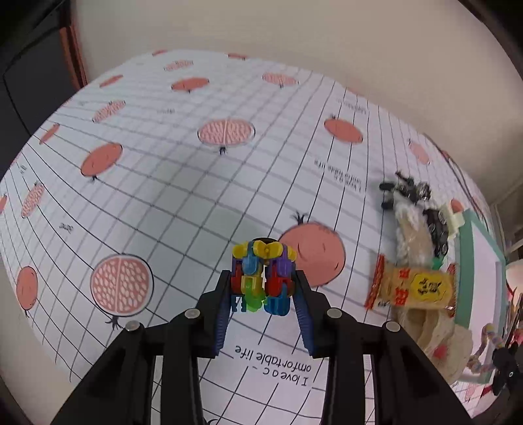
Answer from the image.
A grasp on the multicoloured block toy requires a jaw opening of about 0.03m.
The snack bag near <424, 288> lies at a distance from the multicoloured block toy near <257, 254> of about 0.16m.
